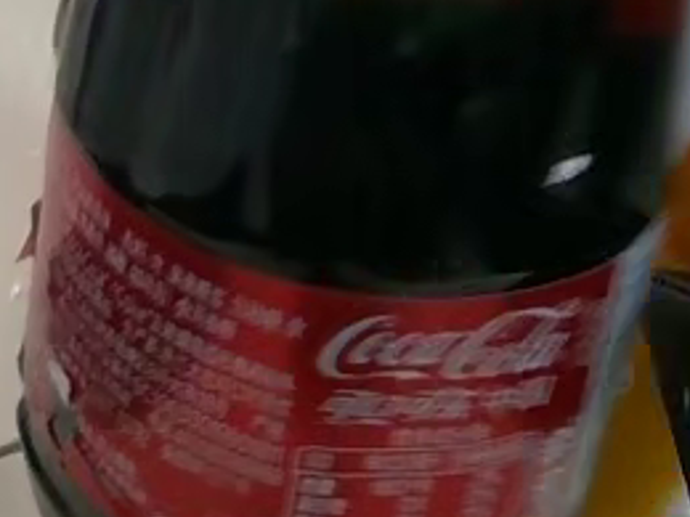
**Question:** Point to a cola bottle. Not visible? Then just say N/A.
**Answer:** (x=359, y=242)

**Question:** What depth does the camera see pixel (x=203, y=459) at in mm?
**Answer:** 79 millimetres

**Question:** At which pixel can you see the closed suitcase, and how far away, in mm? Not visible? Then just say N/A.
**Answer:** N/A

